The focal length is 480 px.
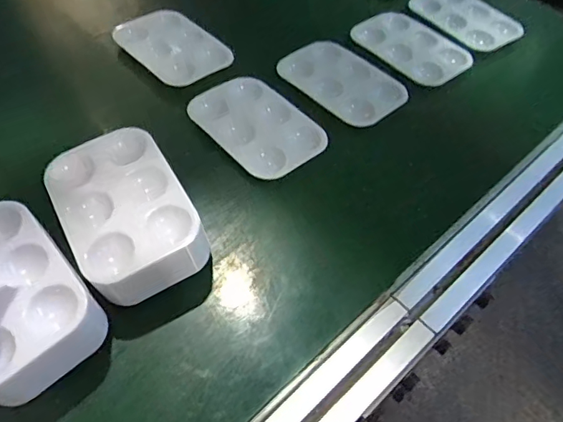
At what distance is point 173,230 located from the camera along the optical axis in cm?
33.4

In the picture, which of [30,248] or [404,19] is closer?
[30,248]

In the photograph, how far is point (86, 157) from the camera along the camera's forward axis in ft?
1.188

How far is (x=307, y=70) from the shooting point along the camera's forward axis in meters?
0.508

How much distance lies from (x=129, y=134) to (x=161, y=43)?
175mm

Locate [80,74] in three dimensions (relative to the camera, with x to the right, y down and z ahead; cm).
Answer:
(-24.3, -16.4, 56.4)

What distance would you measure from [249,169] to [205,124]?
0.062m

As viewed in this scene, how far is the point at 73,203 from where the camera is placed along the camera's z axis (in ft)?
1.125

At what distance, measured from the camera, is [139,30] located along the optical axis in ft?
1.696

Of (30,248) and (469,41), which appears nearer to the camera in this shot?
(30,248)

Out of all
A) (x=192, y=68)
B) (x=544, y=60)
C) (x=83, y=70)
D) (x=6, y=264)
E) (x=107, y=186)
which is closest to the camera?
(x=6, y=264)

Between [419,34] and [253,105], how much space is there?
23.3cm

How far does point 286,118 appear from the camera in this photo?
1.492 feet

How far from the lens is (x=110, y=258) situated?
0.323 m

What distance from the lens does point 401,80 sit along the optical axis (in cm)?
50.2

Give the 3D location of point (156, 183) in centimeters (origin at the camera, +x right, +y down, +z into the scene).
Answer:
(-9.4, -2.1, 35.1)

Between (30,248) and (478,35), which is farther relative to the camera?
(478,35)

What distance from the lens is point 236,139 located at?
430 millimetres

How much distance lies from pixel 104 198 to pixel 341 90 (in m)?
0.263

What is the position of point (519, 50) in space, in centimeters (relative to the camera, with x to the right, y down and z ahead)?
(33.5, -22.7, 69.1)

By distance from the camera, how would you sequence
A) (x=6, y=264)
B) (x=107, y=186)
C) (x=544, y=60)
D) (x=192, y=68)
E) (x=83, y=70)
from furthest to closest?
(x=544, y=60) > (x=83, y=70) > (x=192, y=68) > (x=107, y=186) > (x=6, y=264)

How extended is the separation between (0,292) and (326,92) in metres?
0.339

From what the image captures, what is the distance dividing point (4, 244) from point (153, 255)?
0.102m
